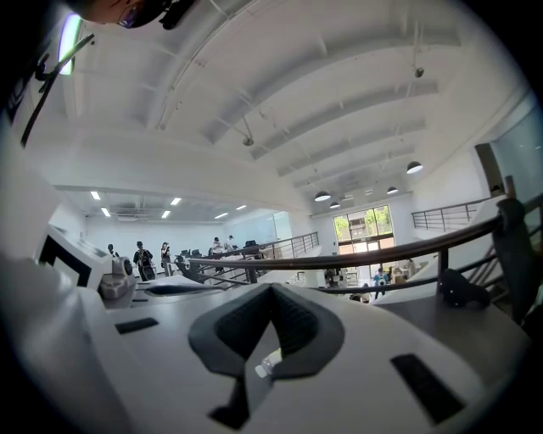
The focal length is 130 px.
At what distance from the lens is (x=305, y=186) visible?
236.93 inches

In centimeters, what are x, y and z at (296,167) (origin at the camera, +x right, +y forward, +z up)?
(88.2, 455.9, 196.2)

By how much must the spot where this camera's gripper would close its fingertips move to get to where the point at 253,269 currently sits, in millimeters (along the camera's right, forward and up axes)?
(-172, 1007, -397)

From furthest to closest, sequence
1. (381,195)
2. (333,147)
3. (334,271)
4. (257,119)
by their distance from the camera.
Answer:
(334,271) > (381,195) > (333,147) > (257,119)

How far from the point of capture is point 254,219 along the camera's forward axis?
5921mm

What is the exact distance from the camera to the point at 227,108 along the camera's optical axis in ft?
6.451

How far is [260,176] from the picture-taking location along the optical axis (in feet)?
13.584

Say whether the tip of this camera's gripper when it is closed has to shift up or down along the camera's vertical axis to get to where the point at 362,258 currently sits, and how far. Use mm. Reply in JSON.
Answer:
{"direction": "down", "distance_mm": 173}

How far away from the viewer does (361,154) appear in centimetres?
395.5

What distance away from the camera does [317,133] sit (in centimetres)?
313.8

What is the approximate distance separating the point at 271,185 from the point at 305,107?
107.09 inches

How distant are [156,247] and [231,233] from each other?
11.469 feet

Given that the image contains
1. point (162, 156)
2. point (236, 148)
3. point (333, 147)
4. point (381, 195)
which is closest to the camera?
point (162, 156)

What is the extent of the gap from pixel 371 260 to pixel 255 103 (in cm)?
279.9

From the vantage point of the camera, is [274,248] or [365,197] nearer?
[274,248]

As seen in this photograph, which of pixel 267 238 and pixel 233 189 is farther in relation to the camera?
pixel 267 238

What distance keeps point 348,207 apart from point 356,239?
1.736 metres

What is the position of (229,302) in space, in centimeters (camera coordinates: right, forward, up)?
(-2.8, 7.2, -5.3)

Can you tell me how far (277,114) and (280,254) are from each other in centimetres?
427.6

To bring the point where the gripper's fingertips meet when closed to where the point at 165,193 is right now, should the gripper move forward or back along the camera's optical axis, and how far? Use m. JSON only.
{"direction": "forward", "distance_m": 1.669}

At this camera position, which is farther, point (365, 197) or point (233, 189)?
point (365, 197)

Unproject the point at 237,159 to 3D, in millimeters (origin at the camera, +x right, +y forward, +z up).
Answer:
(-989, 3280, 1657)

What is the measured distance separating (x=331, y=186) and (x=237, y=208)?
4764 mm

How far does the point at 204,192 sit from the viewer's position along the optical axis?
239.0cm

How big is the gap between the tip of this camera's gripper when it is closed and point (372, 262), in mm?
779

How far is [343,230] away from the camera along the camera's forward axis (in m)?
6.191

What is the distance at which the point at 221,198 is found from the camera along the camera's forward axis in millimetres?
2727
